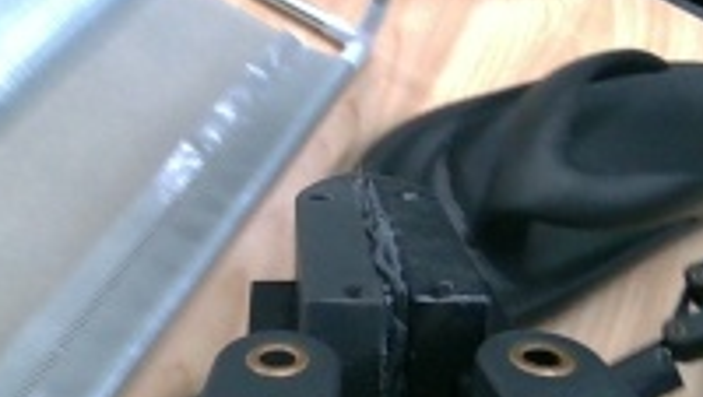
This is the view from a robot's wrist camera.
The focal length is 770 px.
Work out how far pixel <54, 268> is from the camera's viewpoint. In centimetres, please. Answer: 29.0
Is pixel <507, 187> located more distant from the camera compared to pixel <318, 310>? True or false? Answer: True
Give the depth of pixel <507, 114> relative to the camera. In centimetres, please. Answer: 36.5
